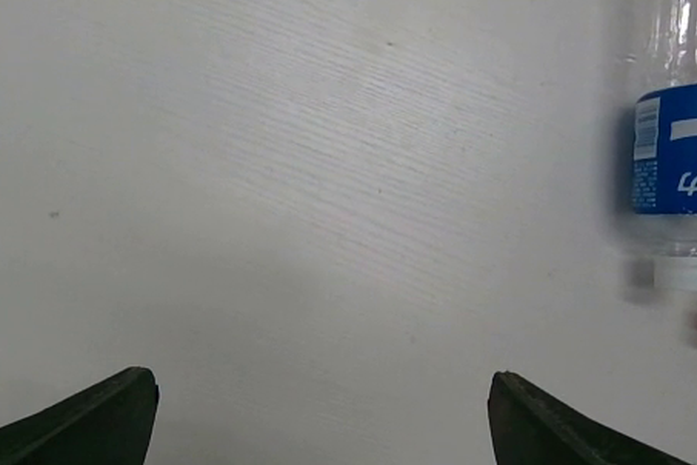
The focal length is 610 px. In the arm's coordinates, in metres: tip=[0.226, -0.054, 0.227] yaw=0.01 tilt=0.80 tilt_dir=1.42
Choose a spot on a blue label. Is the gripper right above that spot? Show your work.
Blue label: pixel (696, 131)
Spot straight below the gripper: (274, 307)
Offset right in the image: about 0.221 m
Offset up in the image: about 0.098 m
Image right, in the arm's axes = (cos(yaw), sin(yaw)) = (cos(0.01), sin(0.01)) = (1.000, 0.010)
Image up, in the arm's axes = (-sin(yaw), cos(yaw)) = (-0.010, 1.000)
Move = offset right * image right + offset up * image up = 0.221 * (1.000, 0.010) + 0.098 * (-0.010, 1.000) = (0.220, 0.100) m
Target = tip + move = (0.226, -0.054) + (0.220, 0.100) = (0.446, 0.046) m
Distance to move = sqrt(0.220^2 + 0.100^2) = 0.242 m
Lined up (within 0.02 m)? 0.242 >= 0.02, so no
